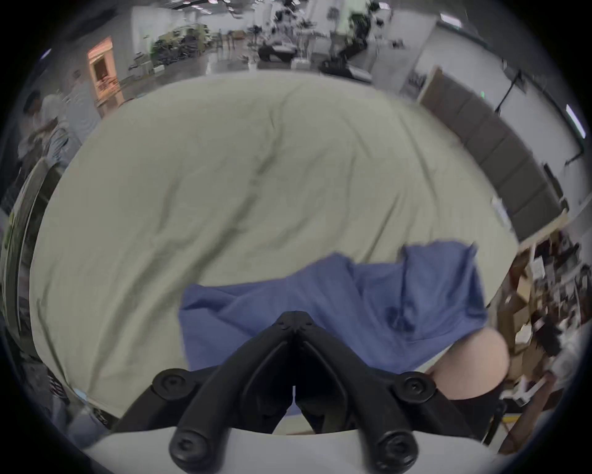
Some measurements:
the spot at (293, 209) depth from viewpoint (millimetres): 229
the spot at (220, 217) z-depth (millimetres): 212
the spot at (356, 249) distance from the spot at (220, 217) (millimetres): 178
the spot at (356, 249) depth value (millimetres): 213
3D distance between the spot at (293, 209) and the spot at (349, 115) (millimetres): 369
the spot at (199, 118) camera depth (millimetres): 327
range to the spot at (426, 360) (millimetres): 135
